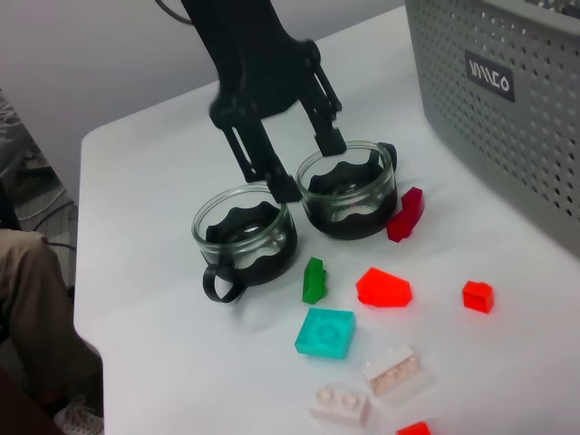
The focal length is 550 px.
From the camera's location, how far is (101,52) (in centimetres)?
81.0

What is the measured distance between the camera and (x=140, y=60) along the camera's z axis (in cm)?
82.8

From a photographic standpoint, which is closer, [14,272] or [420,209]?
[420,209]

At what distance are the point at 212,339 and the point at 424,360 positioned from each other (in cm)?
15.2

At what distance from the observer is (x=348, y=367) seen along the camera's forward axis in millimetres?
347

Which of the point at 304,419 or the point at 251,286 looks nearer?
the point at 304,419

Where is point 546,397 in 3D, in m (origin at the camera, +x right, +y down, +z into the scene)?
(0.134, 0.095, 0.297)

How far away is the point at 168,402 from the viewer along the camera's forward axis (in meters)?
0.365

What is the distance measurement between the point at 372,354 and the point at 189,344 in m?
0.136

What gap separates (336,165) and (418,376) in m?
0.200

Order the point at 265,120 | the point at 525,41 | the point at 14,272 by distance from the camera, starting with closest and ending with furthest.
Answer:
the point at 525,41 → the point at 265,120 → the point at 14,272

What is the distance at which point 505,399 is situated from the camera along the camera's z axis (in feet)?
0.995

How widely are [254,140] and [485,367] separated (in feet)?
0.673

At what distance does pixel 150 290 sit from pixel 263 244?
4.72 inches

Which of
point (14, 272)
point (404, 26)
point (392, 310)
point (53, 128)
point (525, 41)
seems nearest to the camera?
point (525, 41)

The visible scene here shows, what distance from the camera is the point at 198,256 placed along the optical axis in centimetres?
48.0

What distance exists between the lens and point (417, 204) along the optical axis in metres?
0.426

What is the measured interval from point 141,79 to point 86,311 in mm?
483

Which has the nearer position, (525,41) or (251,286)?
(525,41)

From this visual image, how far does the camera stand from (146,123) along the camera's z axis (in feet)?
2.415

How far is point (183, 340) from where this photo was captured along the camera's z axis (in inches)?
15.98

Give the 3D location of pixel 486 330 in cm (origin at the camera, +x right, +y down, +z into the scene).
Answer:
(11.7, 6.8, 34.1)

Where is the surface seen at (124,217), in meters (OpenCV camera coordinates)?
(-0.175, -0.002, 0.564)
